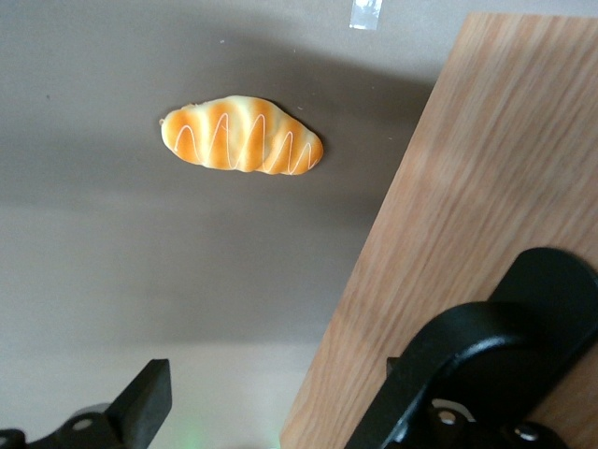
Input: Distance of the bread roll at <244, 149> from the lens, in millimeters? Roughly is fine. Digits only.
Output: 291
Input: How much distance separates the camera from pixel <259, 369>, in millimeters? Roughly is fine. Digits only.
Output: 494
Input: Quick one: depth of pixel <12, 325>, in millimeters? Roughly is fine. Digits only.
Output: 368
